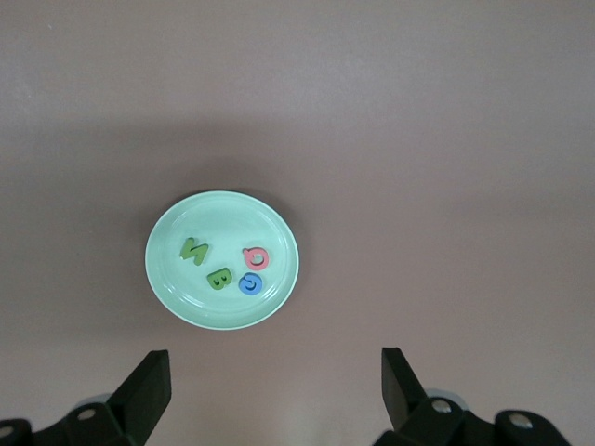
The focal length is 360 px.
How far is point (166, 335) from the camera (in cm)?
52.4
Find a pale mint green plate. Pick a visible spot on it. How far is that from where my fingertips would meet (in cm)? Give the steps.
Where the fingertips would meet: pixel (275, 355), depth ≈ 16.4 cm
Pale mint green plate: pixel (232, 222), depth ≈ 47.6 cm
Forward = object depth - fingertip depth = 47.6 - 16.4 = 31.2 cm
Right of the fingertips ≈ -7.7 cm
Down from the fingertips ≈ -6.2 cm
Total distance = sqrt(forward^2 + right^2 + down^2) = sqrt(31.2^2 + (-7.7)^2 + (-6.2)^2) = 32.7 cm
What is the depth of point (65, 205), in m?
0.454
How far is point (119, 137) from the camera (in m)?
0.435
